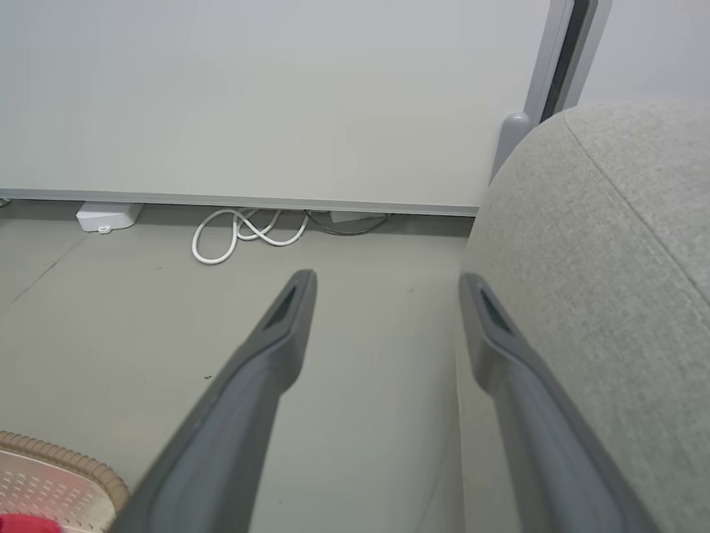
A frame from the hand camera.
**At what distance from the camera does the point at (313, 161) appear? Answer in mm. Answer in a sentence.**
The camera is 590 mm from the point at (313, 161).

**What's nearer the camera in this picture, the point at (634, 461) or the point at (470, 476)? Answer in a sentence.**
The point at (634, 461) is in front.

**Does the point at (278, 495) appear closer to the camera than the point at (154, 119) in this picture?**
Yes

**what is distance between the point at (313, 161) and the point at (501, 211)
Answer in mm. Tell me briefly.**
399 mm

